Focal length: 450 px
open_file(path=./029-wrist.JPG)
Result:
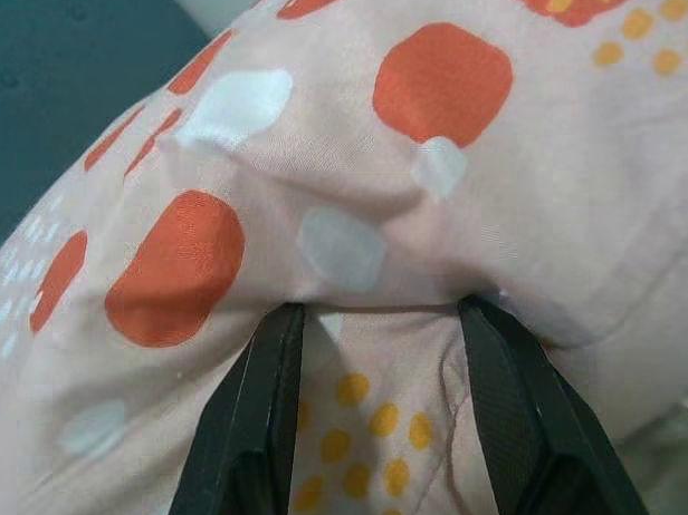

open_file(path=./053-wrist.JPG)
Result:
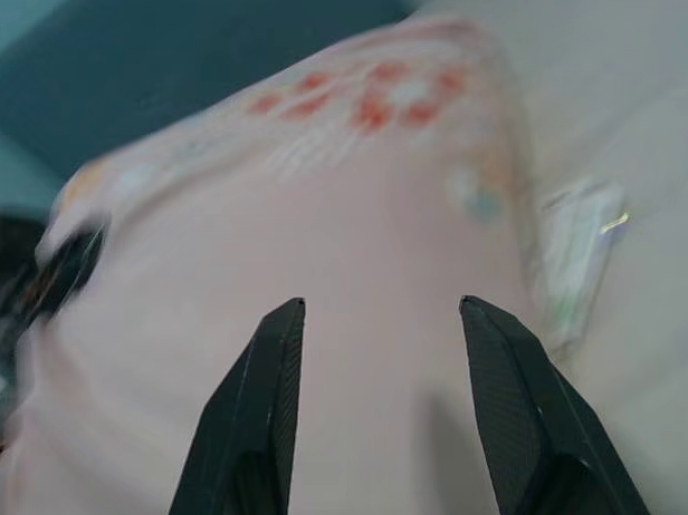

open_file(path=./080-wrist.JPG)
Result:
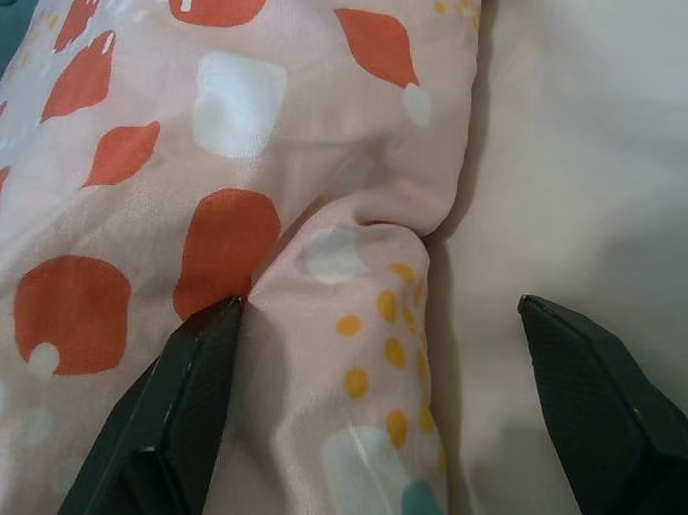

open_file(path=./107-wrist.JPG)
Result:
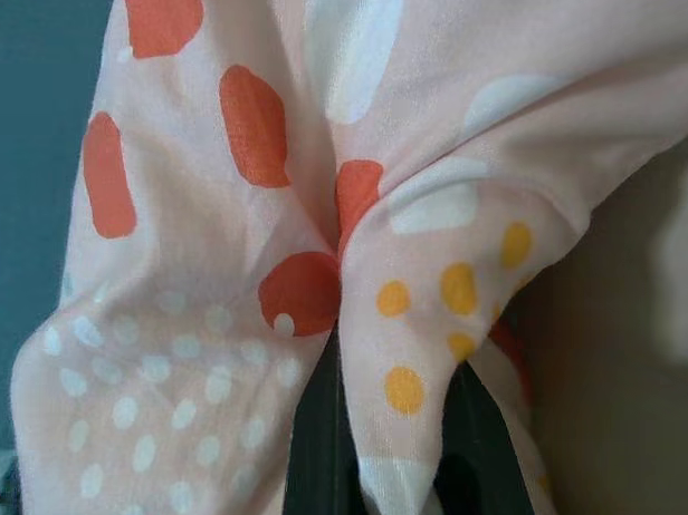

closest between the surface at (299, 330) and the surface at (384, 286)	surface at (384, 286)
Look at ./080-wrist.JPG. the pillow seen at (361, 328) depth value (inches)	4.0
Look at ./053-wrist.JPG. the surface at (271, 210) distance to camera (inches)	9.2
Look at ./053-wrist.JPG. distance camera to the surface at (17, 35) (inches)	33.0
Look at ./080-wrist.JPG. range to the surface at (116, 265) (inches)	3.6
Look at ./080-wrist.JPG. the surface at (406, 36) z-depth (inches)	4.9
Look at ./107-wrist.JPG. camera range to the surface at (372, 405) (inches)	2.5
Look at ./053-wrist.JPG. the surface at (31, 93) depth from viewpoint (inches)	33.4
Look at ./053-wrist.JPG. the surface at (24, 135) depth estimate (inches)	33.5
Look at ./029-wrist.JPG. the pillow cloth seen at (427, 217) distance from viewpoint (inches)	3.6
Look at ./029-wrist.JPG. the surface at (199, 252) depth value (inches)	3.6
